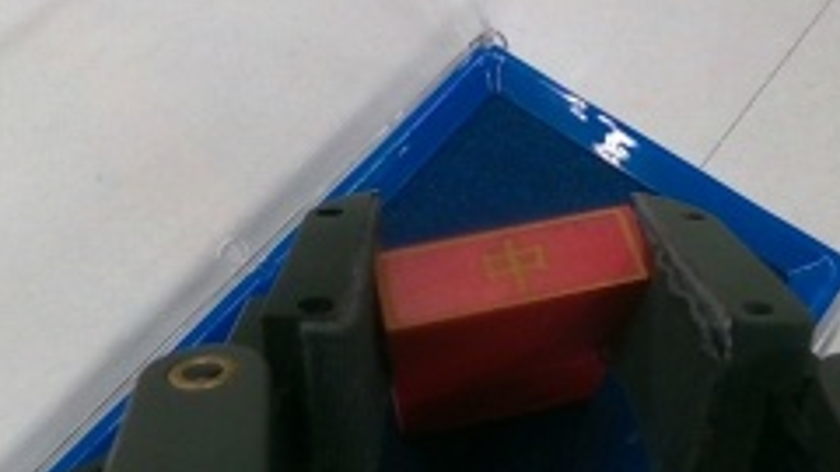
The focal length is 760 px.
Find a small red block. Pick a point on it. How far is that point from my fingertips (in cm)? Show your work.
Where the fingertips would meet: at (485, 299), depth: about 10.8 cm
Small red block: at (505, 309), depth: about 8.1 cm
Ahead = object depth - fingertip depth = 8.1 - 10.8 = -2.7 cm
Right of the fingertips: about 0.1 cm
Down from the fingertips: about 0.2 cm
Distance = sqrt(ahead^2 + right^2 + down^2) = sqrt((-2.7)^2 + 0.1^2 + 0.2^2) = 2.7 cm
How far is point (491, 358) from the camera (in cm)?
9.1
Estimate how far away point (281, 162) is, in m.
0.161
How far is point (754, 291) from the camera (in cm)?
7.6
